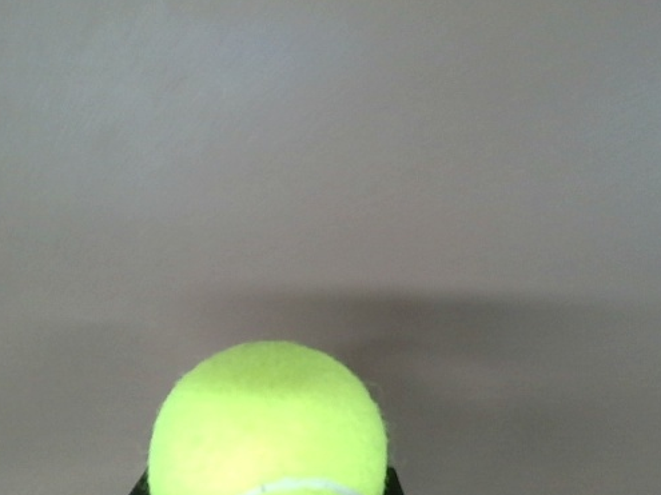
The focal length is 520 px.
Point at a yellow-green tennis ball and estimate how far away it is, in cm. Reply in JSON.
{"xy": [269, 448], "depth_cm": 11.2}
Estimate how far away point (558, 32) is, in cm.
22.9
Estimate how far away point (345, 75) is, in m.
0.231
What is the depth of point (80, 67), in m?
0.228
